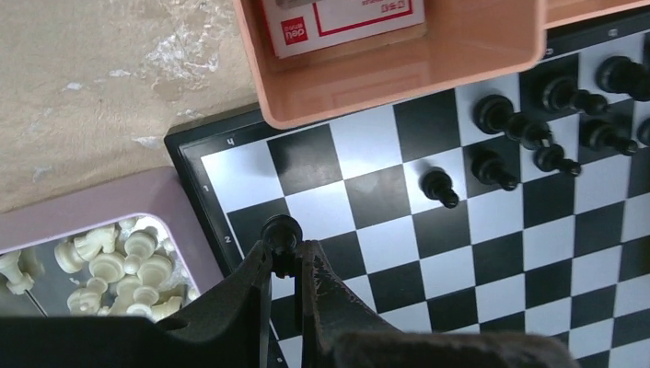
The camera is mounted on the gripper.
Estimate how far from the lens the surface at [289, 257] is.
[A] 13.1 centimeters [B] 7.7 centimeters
[A]
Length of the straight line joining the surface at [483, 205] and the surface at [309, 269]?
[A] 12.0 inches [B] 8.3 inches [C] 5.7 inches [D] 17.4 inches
[C]
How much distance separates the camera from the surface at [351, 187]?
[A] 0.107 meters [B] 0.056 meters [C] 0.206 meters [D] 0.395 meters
[C]
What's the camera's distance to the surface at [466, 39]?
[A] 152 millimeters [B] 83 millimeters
[A]
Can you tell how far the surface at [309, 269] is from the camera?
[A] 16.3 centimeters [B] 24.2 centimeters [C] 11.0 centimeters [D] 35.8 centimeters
[C]
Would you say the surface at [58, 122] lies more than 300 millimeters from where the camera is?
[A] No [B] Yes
[A]
